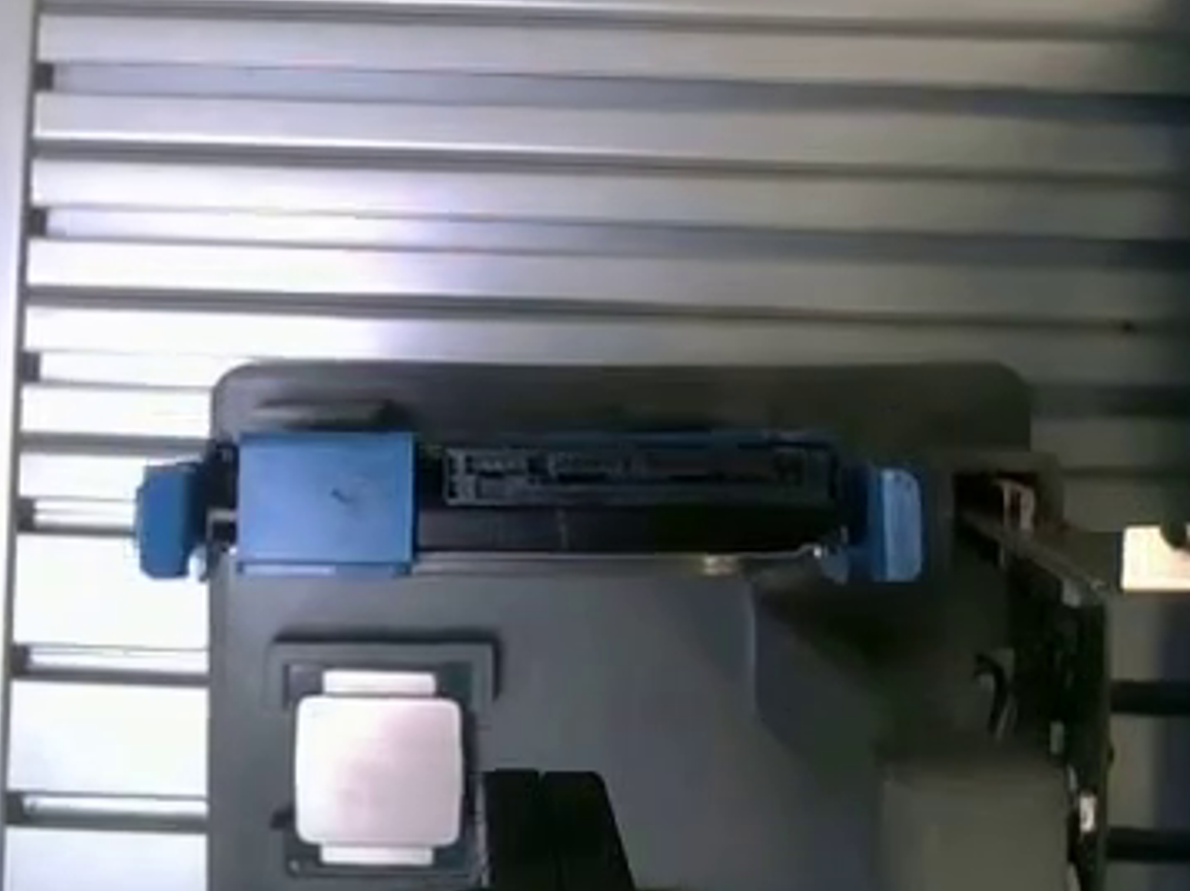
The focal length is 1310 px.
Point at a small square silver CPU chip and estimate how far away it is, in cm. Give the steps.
Location: (380, 759)
Edge pixels: (378, 696), (378, 866)
Size in the image = 866 - 696 = 170 px
Actual size ≈ 4.3 cm
Distance = focal length · actual size / size in the image = 1310 · 4.3 / 170 = 33.1 cm
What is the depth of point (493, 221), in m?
0.352
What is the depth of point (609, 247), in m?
0.351
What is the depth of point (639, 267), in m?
0.350
